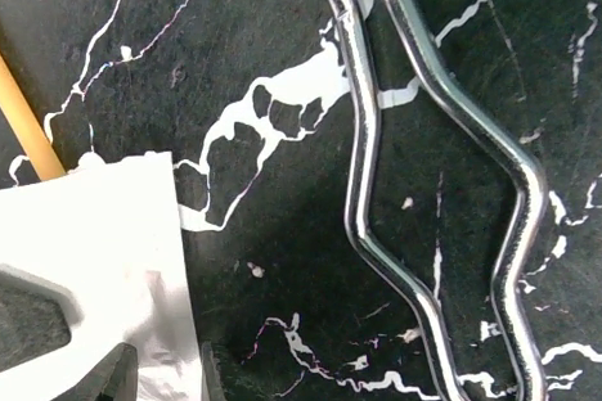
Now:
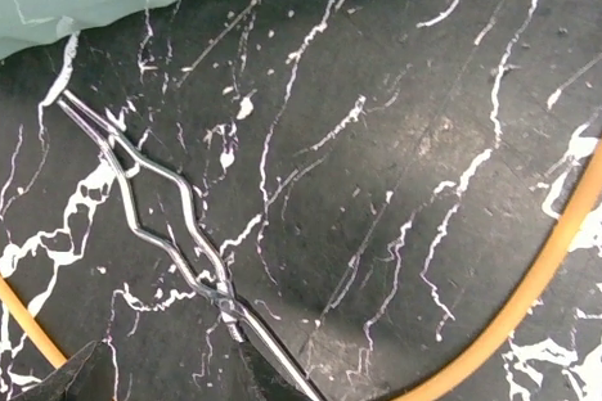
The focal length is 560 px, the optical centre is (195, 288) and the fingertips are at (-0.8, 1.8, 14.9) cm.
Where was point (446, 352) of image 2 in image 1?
out of view
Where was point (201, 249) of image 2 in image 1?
[498, 328]
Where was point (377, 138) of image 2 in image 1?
out of view
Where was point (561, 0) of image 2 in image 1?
out of view
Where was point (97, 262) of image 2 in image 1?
[249, 253]
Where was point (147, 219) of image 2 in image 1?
[390, 216]
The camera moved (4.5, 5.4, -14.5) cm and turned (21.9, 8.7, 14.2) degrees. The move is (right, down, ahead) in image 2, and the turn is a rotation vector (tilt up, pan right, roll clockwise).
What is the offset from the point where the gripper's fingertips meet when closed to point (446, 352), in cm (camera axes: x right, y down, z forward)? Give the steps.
In image 1: out of view, so can't triangulate
Depth by eye ≈ 21.9 cm
Right of the camera = (x - centre x) · depth / focal length = (446 - 195) · 21.9 / 560 = 9.8 cm
Down from the camera = (y - centre y) · depth / focal length = (352 - 288) · 21.9 / 560 = 2.5 cm
From the fingertips = (right, down, depth) - fingertips = (9.8, 2.5, 21.9) - (-0.8, 1.8, 14.9) = (10.6, 0.7, 7.0) cm
Between the fingers? no
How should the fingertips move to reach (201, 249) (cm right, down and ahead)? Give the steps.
In image 1: (498, 328)
Lens distortion: small
Without the rotation = (498, 328) rotated by (-21.9, -8.7, -14.2) degrees = (441, 477)
Shift in x = 441 - 201 = 240 px
Pixels from centre = 441 - 195 = 246 px
Depth = (focal length · move right - pixels from centre · move ahead) / shift = (560 · 4.5 - 246 · (-14.5)) / 240 = (2520 - (-3567)) / 240 = 6087 / 240 = 25.4 cm
Right of the camera = (x - centre x) · depth / focal length = (201 - 195) · 25.4 / 560 = 0.3 cm
Down from the camera = (y - centre y) · depth / focal length = (249 - 288) · 25.4 / 560 = -1.8 cm
From the fingertips = (right, down, depth) - fingertips = (0.3, -1.8, 25.4) - (-0.8, 1.8, 14.9) = (1.1, -3.6, 10.5) cm
Between the fingers? no
